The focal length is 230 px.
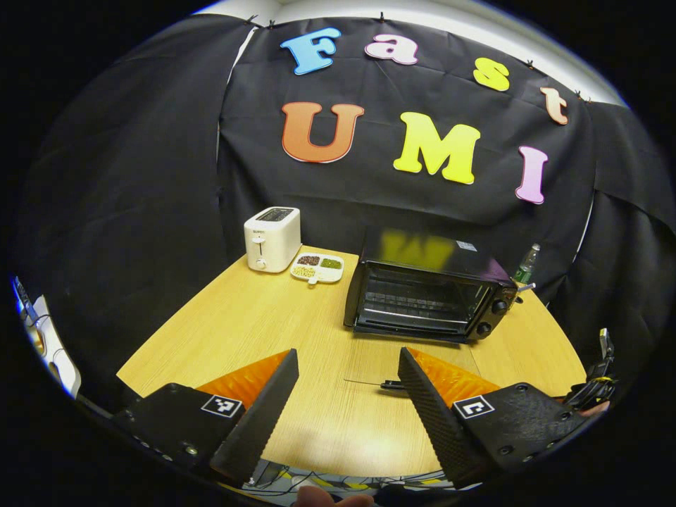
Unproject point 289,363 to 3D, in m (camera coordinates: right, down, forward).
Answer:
(-0.033, 0.080, 0.127)

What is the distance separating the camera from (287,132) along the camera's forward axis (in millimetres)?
708

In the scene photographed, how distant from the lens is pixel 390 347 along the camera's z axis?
40.6cm

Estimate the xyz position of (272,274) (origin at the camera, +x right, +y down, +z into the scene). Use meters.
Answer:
(-0.184, 0.065, 0.612)

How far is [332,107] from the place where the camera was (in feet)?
2.19

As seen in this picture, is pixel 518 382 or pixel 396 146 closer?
pixel 518 382

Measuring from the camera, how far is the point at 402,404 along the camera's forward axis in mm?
281

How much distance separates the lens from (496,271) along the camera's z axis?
1.197 feet

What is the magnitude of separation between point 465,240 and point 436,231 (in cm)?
13.6

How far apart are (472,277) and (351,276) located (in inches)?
14.51

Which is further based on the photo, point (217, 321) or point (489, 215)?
point (489, 215)

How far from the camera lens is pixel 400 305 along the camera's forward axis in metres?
0.45

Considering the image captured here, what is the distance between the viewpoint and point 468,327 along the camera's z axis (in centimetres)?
39.1

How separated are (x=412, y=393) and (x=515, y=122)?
1056 millimetres

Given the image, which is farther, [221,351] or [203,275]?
[203,275]

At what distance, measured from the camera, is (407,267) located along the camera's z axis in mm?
349

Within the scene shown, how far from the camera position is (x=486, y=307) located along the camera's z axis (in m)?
0.36

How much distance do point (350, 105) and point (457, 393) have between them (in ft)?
2.99

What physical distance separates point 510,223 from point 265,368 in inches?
38.22

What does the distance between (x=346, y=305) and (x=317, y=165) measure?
59.6 cm

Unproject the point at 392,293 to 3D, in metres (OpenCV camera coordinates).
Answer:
(0.119, 0.101, 0.476)
